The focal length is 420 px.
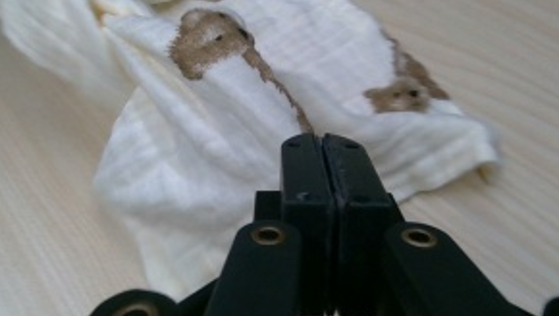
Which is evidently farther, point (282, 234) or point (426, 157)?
point (426, 157)

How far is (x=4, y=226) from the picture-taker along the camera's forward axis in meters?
0.184

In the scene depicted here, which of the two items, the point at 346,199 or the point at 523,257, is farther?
the point at 523,257

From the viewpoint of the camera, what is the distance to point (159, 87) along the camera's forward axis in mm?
154

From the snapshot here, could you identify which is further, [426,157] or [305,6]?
[305,6]

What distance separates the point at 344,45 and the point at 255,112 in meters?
0.125

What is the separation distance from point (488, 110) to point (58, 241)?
21.2 centimetres

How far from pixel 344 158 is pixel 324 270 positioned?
25mm

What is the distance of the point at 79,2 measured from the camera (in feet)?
0.566

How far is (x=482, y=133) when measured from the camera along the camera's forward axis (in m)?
0.183

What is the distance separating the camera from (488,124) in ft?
0.680

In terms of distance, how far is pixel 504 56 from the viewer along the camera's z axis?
0.755ft

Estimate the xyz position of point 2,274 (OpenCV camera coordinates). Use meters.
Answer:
(-0.114, 0.048, 0.174)

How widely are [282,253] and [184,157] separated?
92 mm

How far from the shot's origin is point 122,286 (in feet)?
0.558

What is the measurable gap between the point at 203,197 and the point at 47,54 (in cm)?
10.3

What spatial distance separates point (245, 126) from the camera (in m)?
0.132

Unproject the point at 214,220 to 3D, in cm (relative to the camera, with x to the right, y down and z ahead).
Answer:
(-2.4, 2.3, 15.8)

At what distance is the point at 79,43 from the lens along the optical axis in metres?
0.175

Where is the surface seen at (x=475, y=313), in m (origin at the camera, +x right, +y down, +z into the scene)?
(0.024, 0.019, 0.053)

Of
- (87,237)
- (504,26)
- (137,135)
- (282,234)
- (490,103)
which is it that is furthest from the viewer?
(504,26)

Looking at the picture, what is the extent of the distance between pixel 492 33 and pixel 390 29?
0.193ft

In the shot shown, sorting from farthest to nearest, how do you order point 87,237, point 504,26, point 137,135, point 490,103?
1. point 504,26
2. point 490,103
3. point 87,237
4. point 137,135
